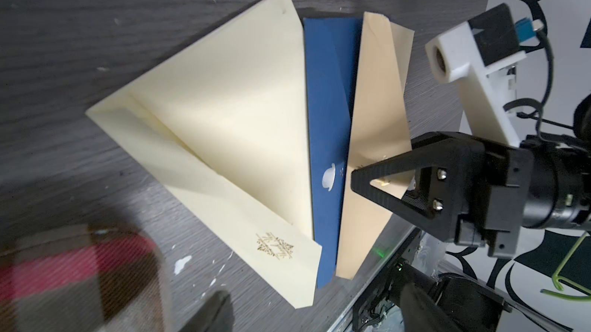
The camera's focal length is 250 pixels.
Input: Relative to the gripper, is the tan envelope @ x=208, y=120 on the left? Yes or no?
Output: yes
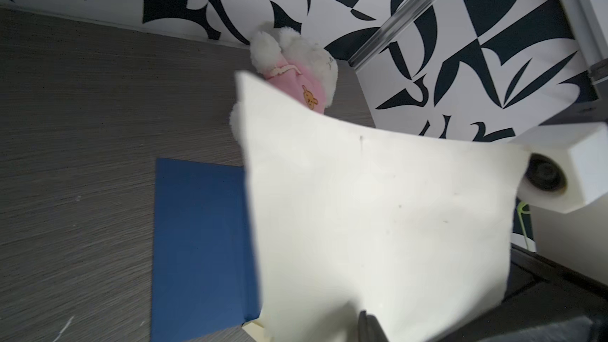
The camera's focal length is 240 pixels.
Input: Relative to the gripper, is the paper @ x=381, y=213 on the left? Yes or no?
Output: no
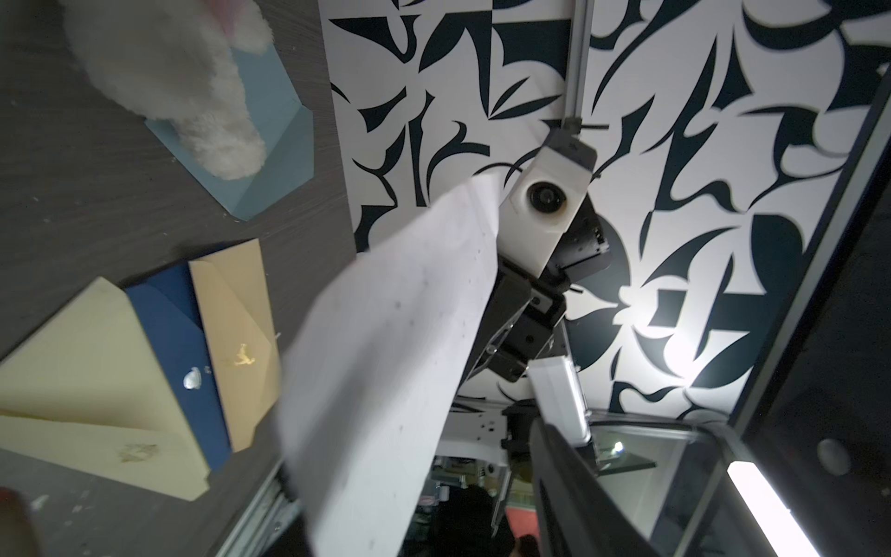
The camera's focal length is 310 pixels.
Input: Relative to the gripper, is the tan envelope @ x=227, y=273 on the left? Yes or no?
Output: yes
